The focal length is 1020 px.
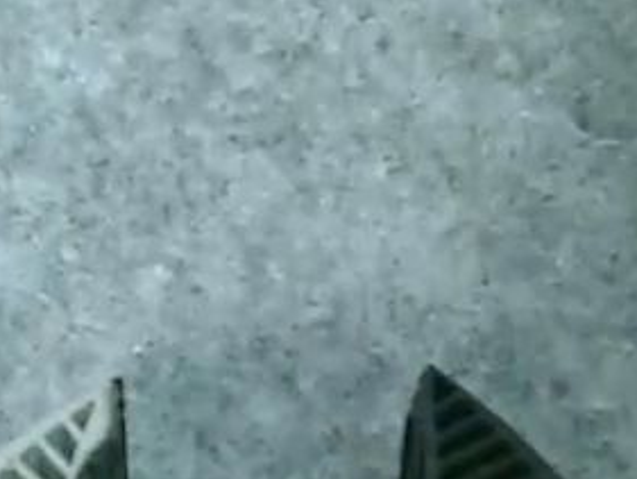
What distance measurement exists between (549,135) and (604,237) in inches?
0.62

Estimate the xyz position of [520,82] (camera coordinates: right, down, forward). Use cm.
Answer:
(2.7, -2.1, 13.9)

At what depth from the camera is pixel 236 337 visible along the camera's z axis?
13.5 centimetres

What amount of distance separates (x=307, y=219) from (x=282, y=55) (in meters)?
0.022

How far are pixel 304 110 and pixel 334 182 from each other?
0.010 m

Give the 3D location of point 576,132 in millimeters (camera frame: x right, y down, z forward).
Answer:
(34, -14, 141)

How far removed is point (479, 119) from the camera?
5.46 inches

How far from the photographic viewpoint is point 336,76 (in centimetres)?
13.6

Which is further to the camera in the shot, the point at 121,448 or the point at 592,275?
the point at 592,275

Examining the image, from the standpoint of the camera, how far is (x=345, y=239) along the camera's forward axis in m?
0.137

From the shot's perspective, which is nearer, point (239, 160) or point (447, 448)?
point (447, 448)

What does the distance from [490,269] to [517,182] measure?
0.012 metres

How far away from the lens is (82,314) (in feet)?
0.435

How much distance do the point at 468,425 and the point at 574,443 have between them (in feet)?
0.098

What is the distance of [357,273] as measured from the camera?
0.137 metres

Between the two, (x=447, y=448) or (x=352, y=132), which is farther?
(x=352, y=132)

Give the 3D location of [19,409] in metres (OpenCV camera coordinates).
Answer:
(-0.039, 0.022, 0.131)

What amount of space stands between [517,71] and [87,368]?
0.227ft

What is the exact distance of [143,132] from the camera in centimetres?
13.3

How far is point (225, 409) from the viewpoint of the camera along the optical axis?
13.5 centimetres

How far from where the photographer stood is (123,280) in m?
0.133
